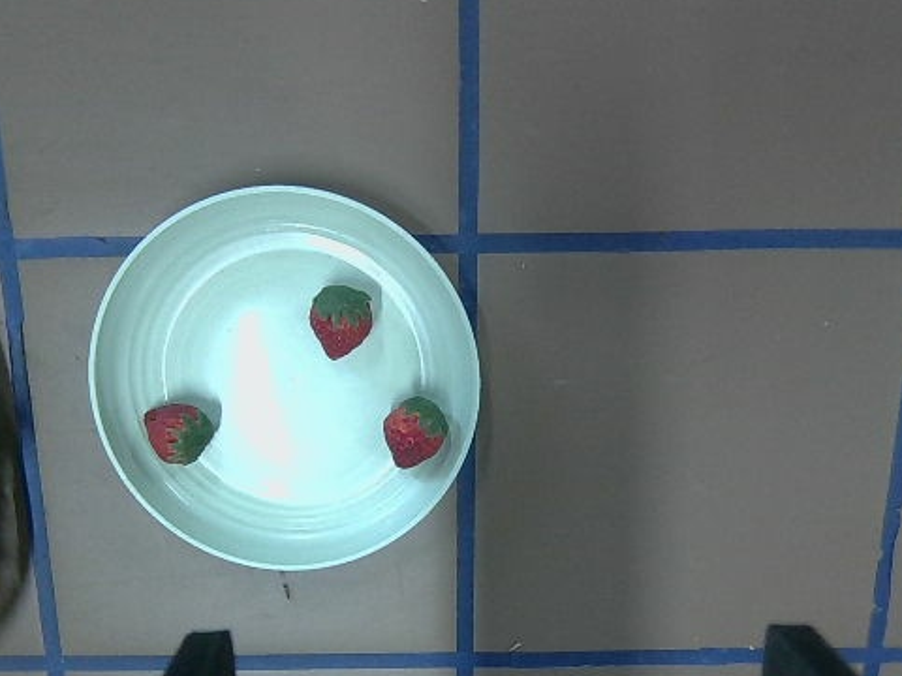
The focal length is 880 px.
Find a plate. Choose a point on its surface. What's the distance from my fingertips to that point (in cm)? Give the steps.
Where the fingertips would meet: pixel (497, 648), depth ~ 15.9 cm
Plate: pixel (295, 485), depth ~ 48.1 cm
Forward = object depth - fingertip depth = 48.1 - 15.9 = 32.2 cm
Right of the fingertips ~ -8.7 cm
Down from the fingertips ~ -1.1 cm
Distance = sqrt(forward**2 + right**2 + down**2) = sqrt(32.2**2 + (-8.7)**2 + (-1.1)**2) = 33.4 cm
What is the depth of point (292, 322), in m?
0.461
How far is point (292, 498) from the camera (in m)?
0.482
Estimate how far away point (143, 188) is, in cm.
44.9
